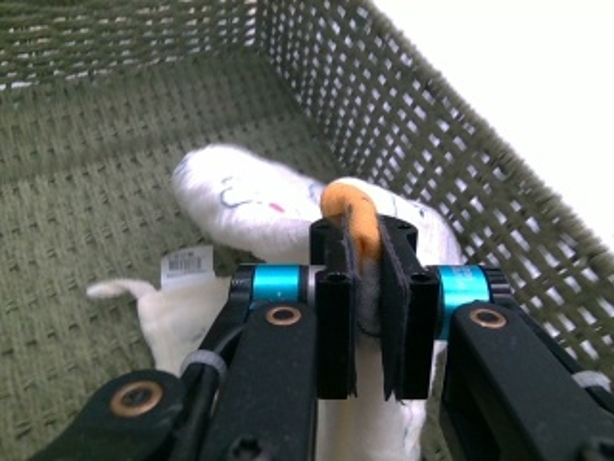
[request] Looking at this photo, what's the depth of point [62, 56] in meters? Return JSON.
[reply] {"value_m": 0.30}
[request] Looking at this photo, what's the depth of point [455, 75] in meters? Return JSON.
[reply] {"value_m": 0.40}
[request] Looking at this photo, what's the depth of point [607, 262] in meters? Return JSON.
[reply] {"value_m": 0.16}
